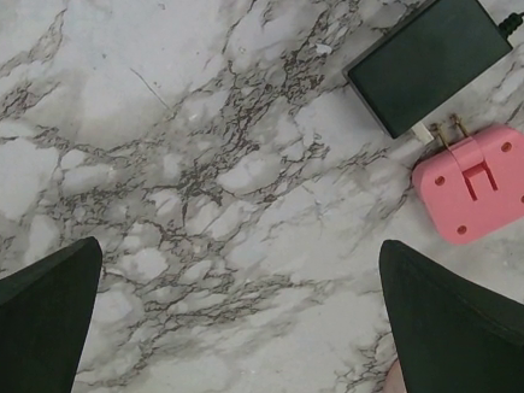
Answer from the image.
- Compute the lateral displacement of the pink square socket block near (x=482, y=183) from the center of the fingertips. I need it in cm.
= right 13.3
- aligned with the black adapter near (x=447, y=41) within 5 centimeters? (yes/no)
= no
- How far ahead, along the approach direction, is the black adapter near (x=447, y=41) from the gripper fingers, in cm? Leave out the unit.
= 12.5
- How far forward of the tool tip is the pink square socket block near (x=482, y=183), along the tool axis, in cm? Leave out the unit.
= 9.3
